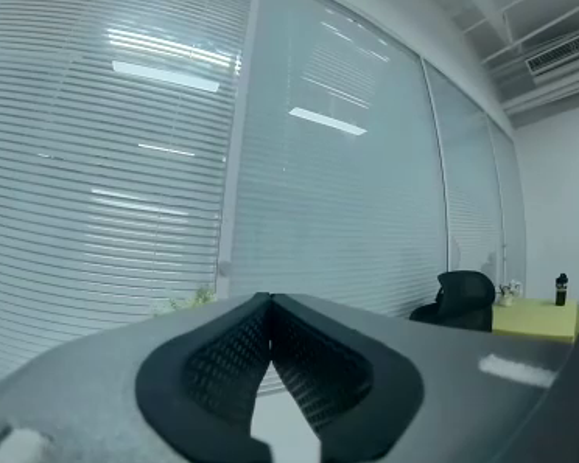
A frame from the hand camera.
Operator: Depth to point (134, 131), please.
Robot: Point (134, 131) sits about 479 mm away.
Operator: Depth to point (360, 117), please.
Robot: Point (360, 117) sits about 837 mm away.
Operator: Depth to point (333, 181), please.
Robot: Point (333, 181) sits about 763 mm away.
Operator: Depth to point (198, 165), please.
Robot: Point (198, 165) sits about 563 mm away.
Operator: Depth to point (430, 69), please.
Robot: Point (430, 69) sits about 1177 mm away.
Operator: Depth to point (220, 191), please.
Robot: Point (220, 191) sits about 589 mm away.
